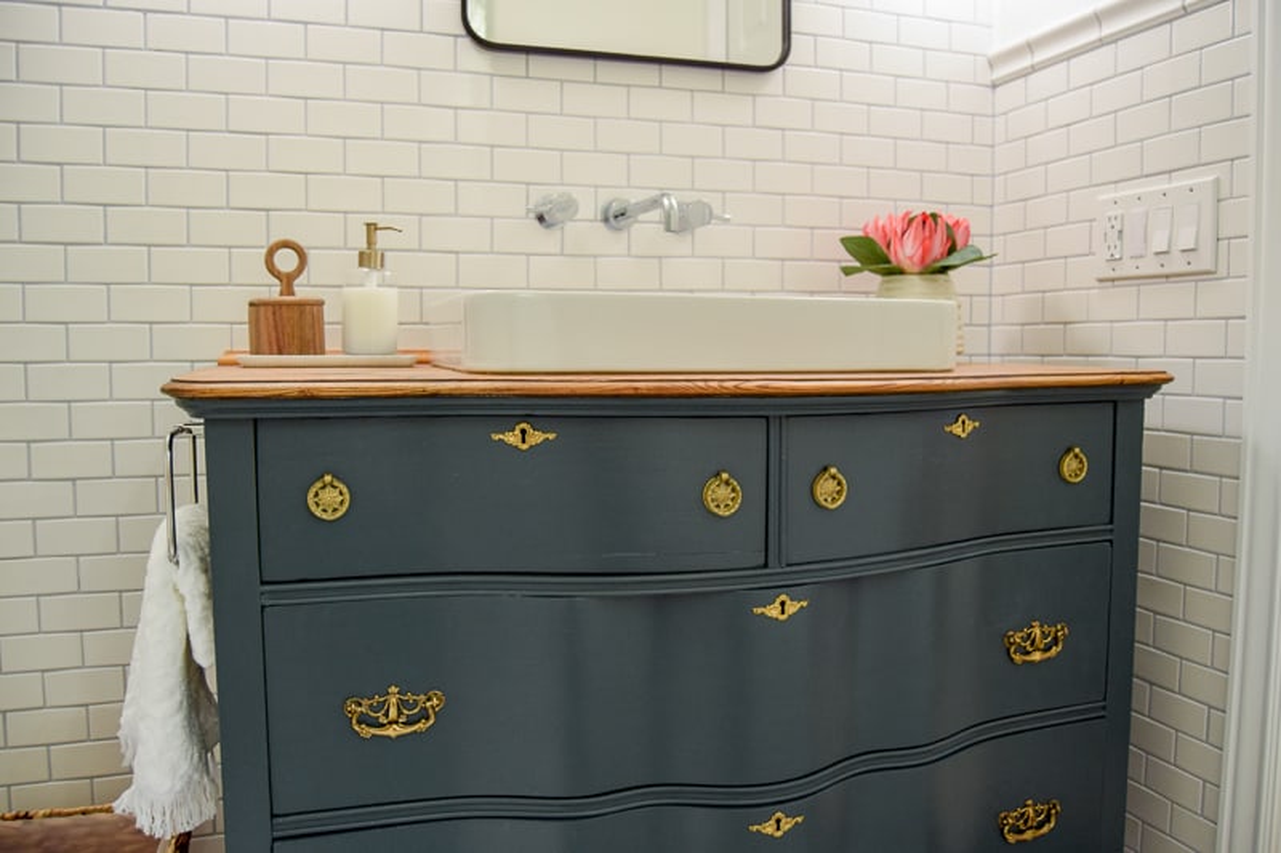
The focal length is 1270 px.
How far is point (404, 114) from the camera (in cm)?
165.6
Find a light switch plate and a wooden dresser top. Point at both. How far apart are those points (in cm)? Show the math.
Light switch plate: at (1160, 231), depth ≈ 163.1 cm
Wooden dresser top: at (618, 388), depth ≈ 124.9 cm
Offset in the image plane ≈ 72.0 cm
Depth offset = 163.1 − 124.9 = 38.2 cm
Total distance = √(offset in the image plane² + depth offset²) = √(72.0² + 38.2²) = 81.5 cm
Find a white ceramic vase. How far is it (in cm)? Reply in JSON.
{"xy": [924, 292], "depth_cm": 172.5}
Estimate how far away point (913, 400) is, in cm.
137.0
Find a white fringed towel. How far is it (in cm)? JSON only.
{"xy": [172, 687], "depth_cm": 127.8}
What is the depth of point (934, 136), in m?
1.908
